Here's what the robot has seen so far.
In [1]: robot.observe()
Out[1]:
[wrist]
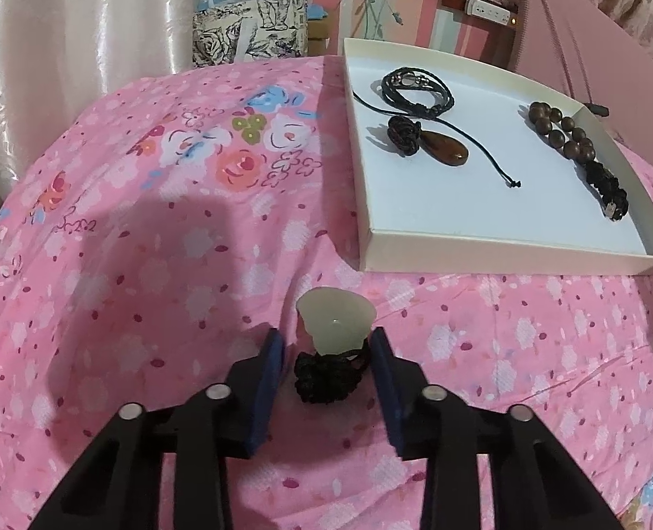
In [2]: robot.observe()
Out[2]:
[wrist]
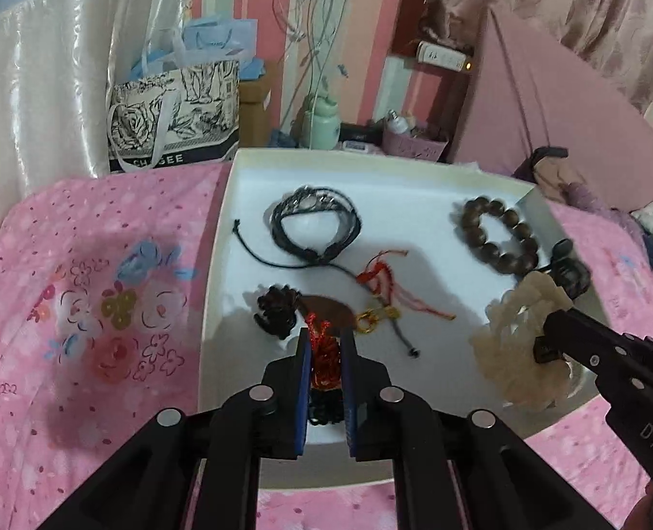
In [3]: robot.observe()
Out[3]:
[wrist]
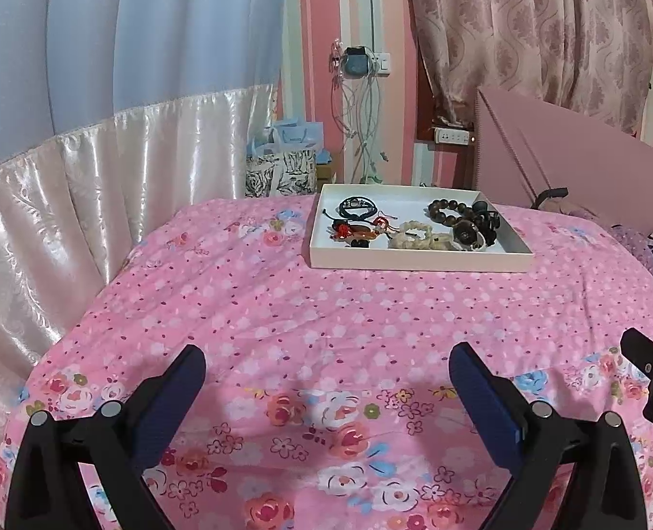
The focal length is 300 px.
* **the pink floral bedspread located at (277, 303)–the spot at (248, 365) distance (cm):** 9.2
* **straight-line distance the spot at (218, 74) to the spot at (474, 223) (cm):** 60.3
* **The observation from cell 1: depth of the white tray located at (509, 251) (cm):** 12.3
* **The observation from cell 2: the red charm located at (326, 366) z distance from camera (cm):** 11.4
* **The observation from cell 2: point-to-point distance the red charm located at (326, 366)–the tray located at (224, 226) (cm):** 11.9
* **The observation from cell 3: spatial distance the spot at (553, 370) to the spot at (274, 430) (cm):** 28.4
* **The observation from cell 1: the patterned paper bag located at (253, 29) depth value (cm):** 37.8
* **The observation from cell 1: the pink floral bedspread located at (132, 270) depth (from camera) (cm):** 11.5
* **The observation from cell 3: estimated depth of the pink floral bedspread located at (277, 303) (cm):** 34.2
